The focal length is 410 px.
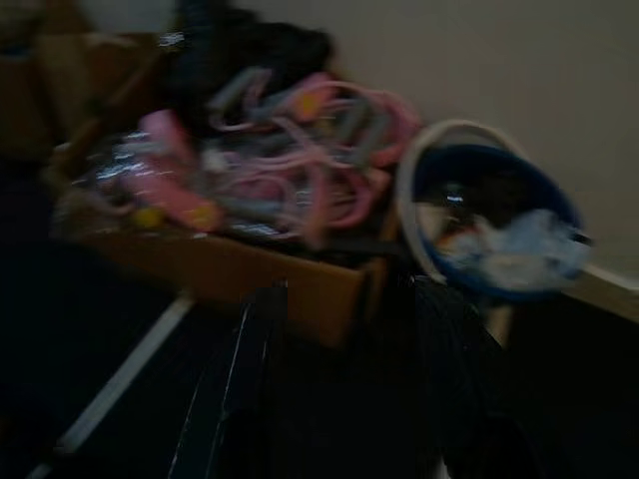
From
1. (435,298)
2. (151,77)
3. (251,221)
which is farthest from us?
(151,77)

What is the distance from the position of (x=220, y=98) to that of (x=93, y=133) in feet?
0.683

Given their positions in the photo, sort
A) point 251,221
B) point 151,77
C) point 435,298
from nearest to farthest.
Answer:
point 435,298 < point 251,221 < point 151,77

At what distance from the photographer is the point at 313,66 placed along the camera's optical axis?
2.332 ft

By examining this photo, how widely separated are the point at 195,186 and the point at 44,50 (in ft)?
1.815

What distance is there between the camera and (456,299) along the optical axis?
0.093 metres

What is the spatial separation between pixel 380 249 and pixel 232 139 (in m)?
0.298

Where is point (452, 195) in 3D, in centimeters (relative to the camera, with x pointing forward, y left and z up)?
(70.2, -23.2, 6.9)

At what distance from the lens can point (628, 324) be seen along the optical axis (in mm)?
845

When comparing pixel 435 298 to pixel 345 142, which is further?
pixel 345 142

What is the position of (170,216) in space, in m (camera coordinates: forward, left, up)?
(0.549, 0.203, 0.025)

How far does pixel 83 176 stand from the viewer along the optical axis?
556 millimetres

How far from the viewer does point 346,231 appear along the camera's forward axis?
23.51 inches

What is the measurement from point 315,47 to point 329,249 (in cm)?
37.5

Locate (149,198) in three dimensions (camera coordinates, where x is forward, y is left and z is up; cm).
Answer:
(53.3, 22.5, 4.8)

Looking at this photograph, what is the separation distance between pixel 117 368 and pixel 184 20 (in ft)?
2.112

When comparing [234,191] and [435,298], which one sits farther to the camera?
[234,191]

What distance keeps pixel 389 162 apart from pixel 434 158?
4.15 inches

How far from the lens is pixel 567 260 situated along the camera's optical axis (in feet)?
1.981

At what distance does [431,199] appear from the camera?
0.705 m

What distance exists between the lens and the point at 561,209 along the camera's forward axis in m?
0.666

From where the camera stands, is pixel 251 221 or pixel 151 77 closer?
pixel 251 221

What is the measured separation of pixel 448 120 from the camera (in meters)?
0.669
